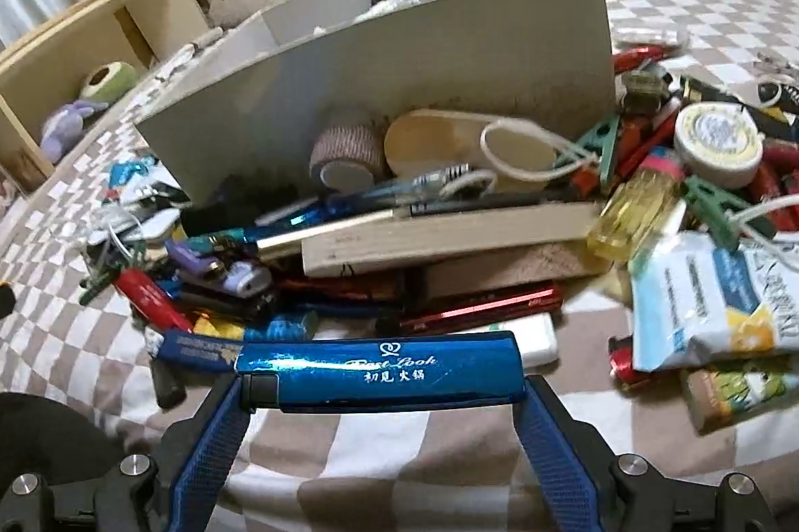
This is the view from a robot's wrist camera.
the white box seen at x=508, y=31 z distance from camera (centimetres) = 18
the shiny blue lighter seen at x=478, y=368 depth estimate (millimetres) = 104
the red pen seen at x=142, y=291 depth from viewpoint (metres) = 0.25
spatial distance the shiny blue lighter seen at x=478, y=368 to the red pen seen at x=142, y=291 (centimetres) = 23
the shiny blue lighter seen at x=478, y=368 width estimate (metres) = 0.02
